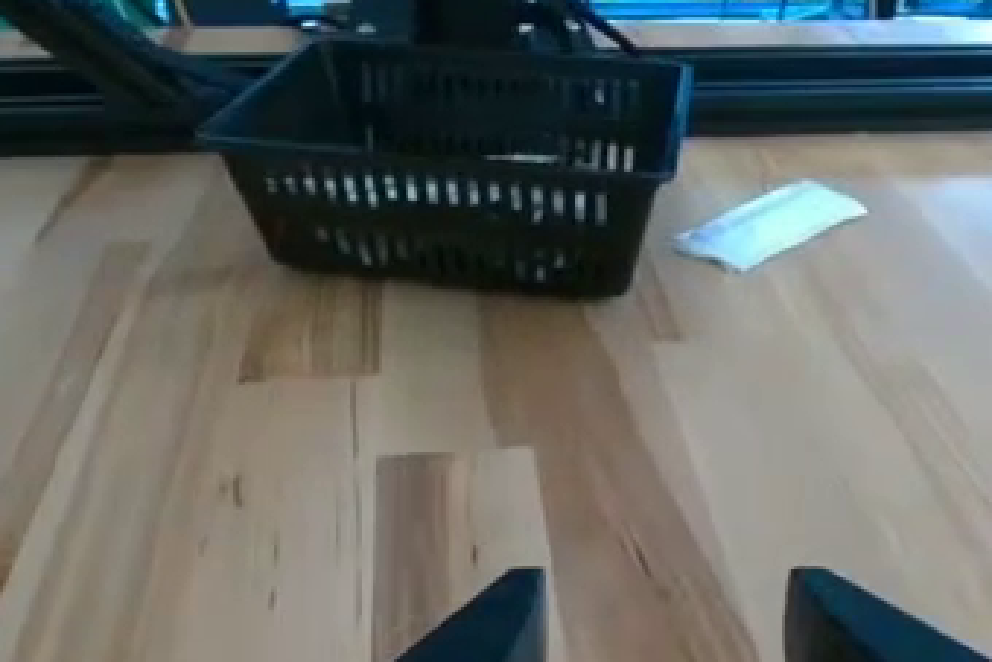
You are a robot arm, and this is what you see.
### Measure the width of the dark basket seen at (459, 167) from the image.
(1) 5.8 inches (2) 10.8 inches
1

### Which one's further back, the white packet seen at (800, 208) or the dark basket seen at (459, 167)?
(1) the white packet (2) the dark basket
1

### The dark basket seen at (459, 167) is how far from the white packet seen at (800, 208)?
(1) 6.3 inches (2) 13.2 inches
1

